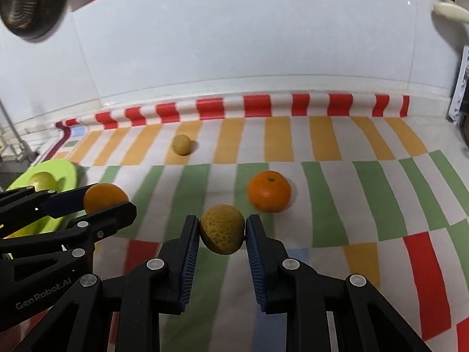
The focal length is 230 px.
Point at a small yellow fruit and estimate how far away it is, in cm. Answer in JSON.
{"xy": [221, 223], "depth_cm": 10.7}
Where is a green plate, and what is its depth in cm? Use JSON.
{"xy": [62, 170], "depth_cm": 30.1}
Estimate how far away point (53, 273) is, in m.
0.068
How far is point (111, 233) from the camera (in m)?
0.131
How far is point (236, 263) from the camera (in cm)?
18.2
